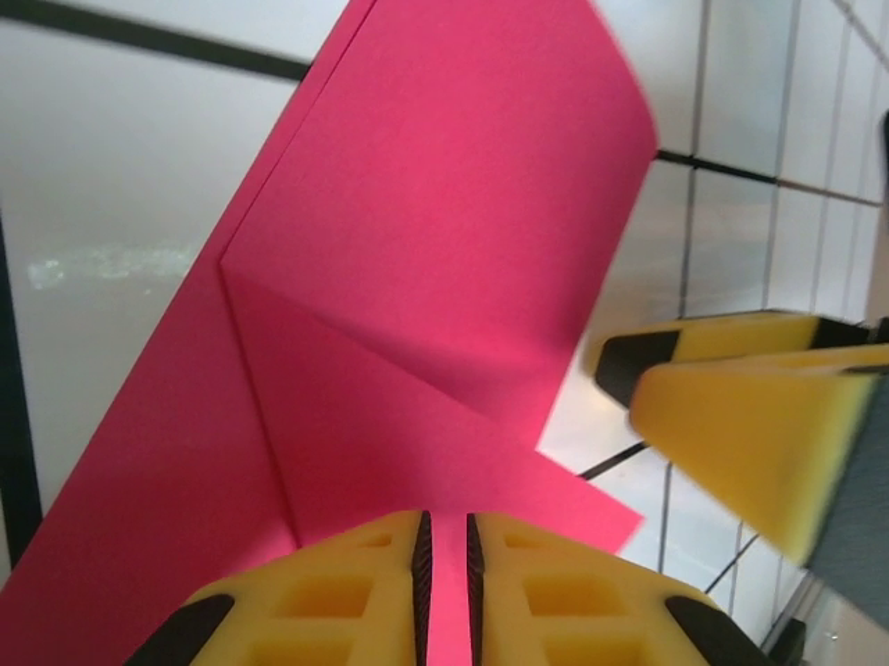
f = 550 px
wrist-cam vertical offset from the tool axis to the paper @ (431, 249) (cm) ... up by 3.8
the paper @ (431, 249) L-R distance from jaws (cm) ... left by 0.4
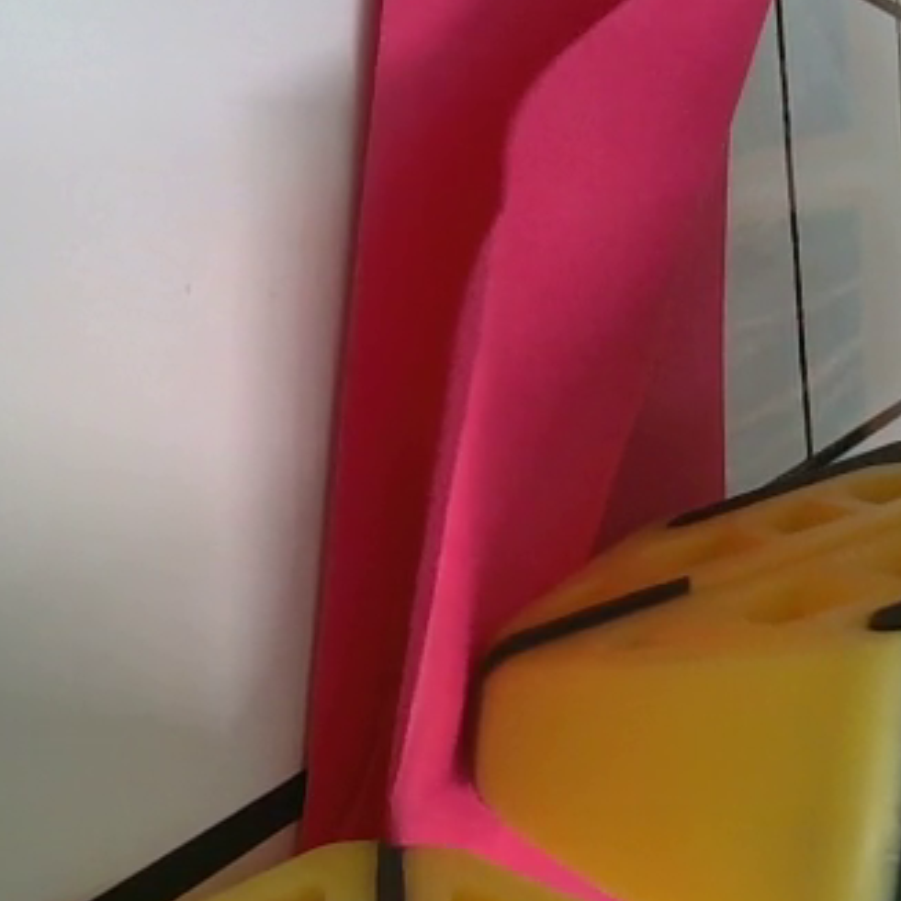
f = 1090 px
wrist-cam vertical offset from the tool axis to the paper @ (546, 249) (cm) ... up by 4.5
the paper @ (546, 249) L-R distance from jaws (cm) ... right by 1.6
